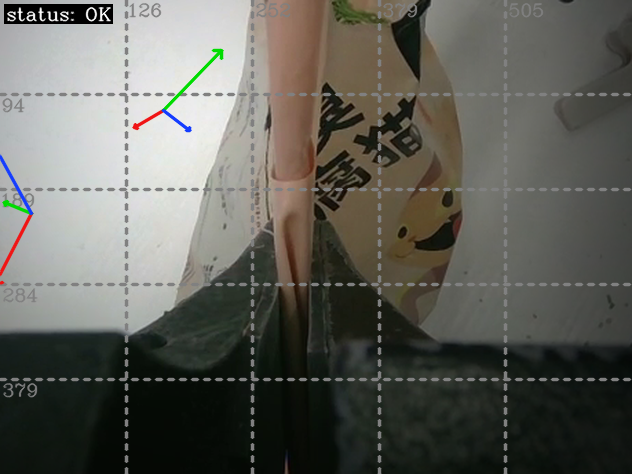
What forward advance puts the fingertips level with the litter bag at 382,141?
I'd say 5.7cm.

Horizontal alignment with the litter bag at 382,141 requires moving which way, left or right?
I'd say right.

